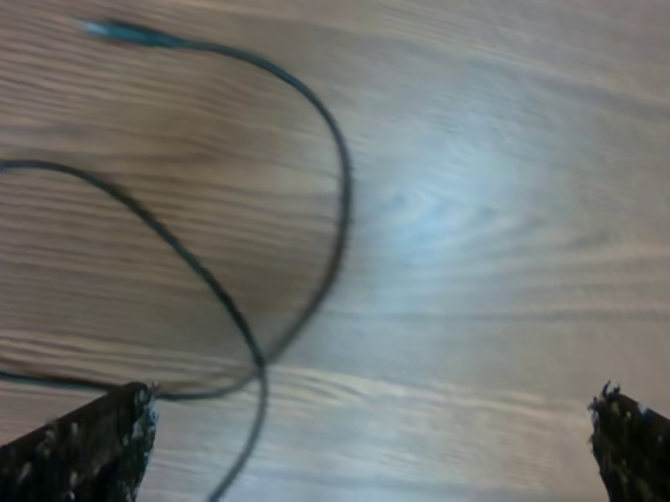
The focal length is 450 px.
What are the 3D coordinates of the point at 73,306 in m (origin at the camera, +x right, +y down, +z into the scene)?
(-0.155, 0.033, 0.285)

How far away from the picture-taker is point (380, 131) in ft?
0.911

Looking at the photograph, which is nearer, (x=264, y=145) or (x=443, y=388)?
(x=264, y=145)

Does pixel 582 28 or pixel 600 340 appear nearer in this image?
pixel 582 28

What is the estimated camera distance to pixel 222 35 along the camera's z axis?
0.268 metres

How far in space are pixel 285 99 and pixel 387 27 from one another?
0.075 meters

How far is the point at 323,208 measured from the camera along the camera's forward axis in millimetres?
283

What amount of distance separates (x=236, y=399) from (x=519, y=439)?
0.197 m

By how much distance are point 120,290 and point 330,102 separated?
169 millimetres

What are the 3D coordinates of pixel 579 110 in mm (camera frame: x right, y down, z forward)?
(160, -92, 280)

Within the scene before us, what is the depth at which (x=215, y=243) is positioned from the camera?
11.14 inches

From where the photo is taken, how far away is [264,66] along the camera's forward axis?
27.1 cm

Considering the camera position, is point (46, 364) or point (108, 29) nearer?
point (108, 29)

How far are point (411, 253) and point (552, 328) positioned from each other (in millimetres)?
113

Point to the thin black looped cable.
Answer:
(345, 209)

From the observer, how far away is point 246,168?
278 millimetres

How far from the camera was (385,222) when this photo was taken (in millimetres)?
285

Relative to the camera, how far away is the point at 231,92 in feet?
0.892
